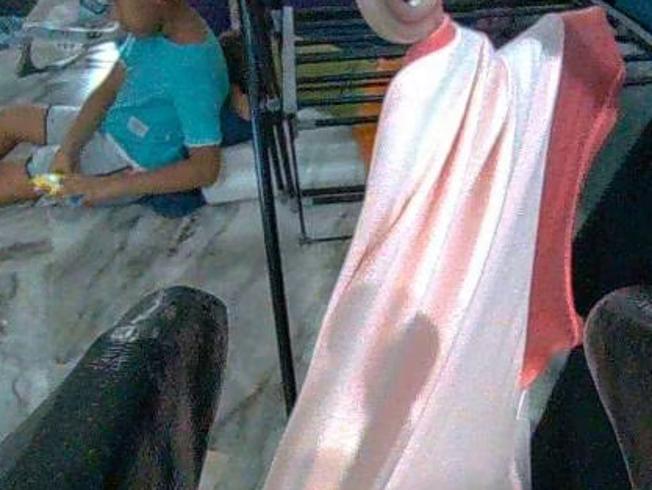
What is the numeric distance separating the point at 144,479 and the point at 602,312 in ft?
0.224

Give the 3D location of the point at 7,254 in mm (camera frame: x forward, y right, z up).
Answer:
(1387, -670, -22)

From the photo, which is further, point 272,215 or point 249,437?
point 249,437

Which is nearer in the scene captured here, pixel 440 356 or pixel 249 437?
pixel 440 356

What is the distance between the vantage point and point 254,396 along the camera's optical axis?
1.055 m

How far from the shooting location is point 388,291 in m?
0.189

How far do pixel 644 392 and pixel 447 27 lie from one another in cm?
14.0

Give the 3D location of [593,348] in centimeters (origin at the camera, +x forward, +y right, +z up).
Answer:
(9.5, 4.1, -1.6)

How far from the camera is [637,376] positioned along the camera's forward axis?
0.082 m

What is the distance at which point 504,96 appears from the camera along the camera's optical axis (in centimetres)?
21.4

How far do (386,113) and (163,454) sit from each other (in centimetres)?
13.1

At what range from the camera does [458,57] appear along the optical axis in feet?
0.631

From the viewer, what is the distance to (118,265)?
1.336 m

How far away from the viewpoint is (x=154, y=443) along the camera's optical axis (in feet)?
0.224

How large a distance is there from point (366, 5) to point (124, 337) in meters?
0.113

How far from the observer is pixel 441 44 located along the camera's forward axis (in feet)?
0.615

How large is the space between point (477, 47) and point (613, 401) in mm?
141

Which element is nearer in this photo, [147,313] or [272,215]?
[147,313]

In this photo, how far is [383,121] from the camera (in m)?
0.183

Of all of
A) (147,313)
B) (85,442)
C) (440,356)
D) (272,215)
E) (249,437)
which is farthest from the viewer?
(249,437)

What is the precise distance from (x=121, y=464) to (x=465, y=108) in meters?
0.158

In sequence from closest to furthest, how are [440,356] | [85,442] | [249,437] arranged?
[85,442] → [440,356] → [249,437]

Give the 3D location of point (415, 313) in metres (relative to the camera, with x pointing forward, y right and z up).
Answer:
(0.196, 0.028, -0.021)
